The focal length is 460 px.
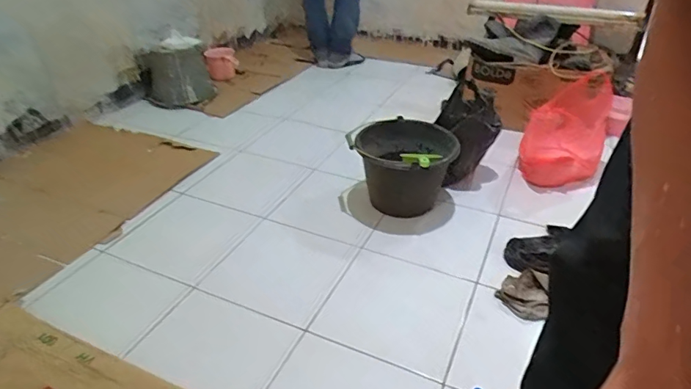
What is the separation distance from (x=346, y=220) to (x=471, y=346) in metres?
0.642

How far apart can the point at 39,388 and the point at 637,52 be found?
2.461 m

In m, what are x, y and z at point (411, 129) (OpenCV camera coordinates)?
(0.192, -0.188, 1.344)

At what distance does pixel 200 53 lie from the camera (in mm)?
1866

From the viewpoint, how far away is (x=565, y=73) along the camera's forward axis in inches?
62.29

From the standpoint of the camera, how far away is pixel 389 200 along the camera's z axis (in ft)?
4.285

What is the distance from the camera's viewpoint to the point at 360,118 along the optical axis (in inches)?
81.92

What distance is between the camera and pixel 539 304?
101.0 centimetres

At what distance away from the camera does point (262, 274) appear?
130.6 centimetres

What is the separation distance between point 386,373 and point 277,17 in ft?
7.425

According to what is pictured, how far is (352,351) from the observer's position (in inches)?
36.18

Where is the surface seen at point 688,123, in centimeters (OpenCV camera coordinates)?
(22.7, -4.7, 30.7)

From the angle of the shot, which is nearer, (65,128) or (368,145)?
(368,145)

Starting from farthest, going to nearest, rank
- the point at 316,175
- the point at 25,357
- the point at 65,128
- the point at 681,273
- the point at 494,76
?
1. the point at 65,128
2. the point at 494,76
3. the point at 316,175
4. the point at 25,357
5. the point at 681,273

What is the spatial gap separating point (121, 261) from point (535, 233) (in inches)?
43.74

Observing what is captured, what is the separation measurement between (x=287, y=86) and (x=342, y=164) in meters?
0.629

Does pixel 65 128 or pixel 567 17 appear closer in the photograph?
pixel 567 17

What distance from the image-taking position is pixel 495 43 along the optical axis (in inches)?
66.25

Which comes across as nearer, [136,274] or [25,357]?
[25,357]

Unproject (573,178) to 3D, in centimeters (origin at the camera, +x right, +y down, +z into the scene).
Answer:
(70.5, -4.9, 143.3)

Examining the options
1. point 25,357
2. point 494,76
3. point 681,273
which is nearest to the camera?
point 681,273

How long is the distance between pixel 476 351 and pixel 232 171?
0.984 metres

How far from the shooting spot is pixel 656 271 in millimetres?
309
